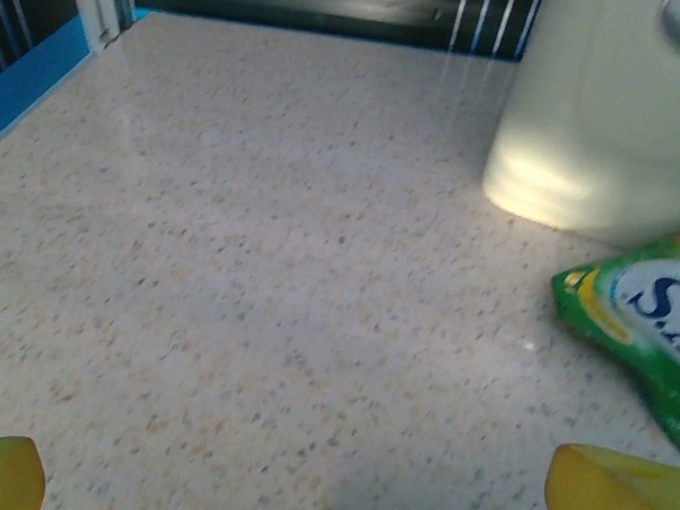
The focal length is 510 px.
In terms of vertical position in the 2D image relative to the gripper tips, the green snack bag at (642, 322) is further up.
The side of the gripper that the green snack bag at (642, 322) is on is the right.
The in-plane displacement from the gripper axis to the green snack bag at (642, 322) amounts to 14.4 centimeters to the right and 3.6 centimeters down.
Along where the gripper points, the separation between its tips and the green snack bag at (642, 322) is 11.4 centimeters.
